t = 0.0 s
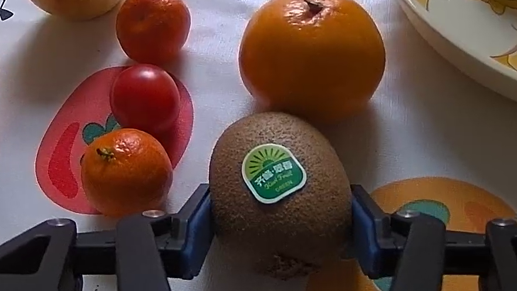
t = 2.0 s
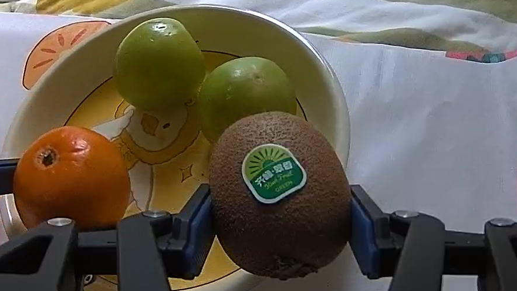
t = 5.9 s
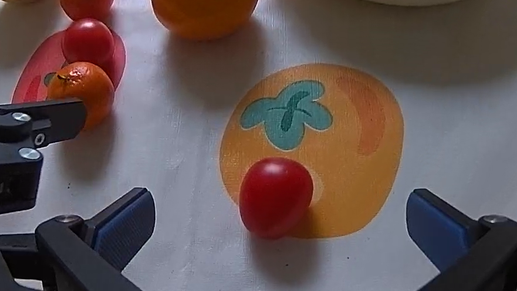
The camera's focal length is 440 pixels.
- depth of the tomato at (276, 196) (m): 0.174
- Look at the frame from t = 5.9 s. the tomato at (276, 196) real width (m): 0.030
